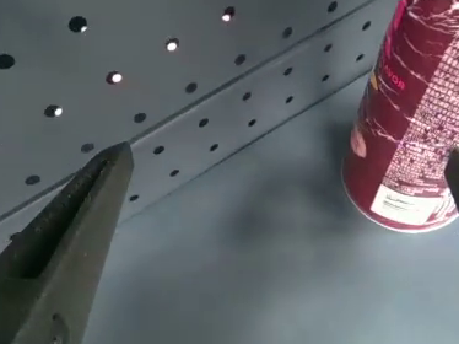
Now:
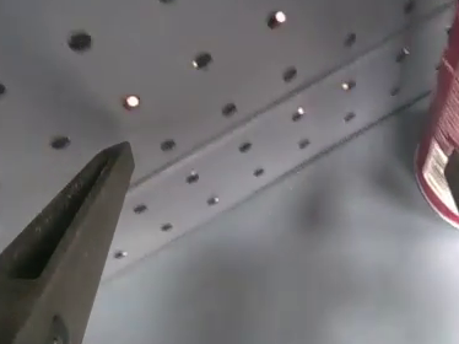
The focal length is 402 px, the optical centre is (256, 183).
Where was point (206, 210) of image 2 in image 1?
[169, 182]
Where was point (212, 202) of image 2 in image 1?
[174, 174]
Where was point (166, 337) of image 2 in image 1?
[138, 291]
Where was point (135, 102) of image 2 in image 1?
[118, 79]
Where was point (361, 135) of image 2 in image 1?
[299, 116]
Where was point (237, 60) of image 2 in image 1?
[199, 46]
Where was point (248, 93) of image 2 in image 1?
[207, 74]
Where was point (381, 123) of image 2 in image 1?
[315, 106]
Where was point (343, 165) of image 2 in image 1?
[285, 140]
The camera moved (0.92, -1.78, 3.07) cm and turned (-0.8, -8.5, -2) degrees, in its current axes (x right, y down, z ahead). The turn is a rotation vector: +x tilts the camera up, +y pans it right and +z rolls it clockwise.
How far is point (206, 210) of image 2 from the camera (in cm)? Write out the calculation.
Same point in image 1: (169, 182)
Lens distortion: small
Without the rotation = (169, 182) rotated by (0.8, 8.5, 2) degrees = (230, 175)
Shift in y = 175 - 210 = -35 px
Pixels from centre = 175 - 183 = -8 px
Depth = (focal length · move down - pixels from centre · move ahead) / shift = (402 · (-1.78) - (-8) · 3.07) / (-35) = (-715.56 - (-24.56)) / (-35) = -691 / (-35) = 19.7 cm
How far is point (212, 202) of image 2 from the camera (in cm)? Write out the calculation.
Same point in image 1: (174, 174)
Lens distortion: small
Without the rotation = (174, 174) rotated by (0.8, 8.5, 2) degrees = (235, 167)
Shift in y = 167 - 202 = -35 px
Pixels from centre = 167 - 183 = -16 px
Depth = (focal length · move down - pixels from centre · move ahead) / shift = (402 · (-1.78) - (-16) · 3.07) / (-35) = (-715.56 - (-49.12)) / (-35) = -666.44 / (-35) = 19.0 cm
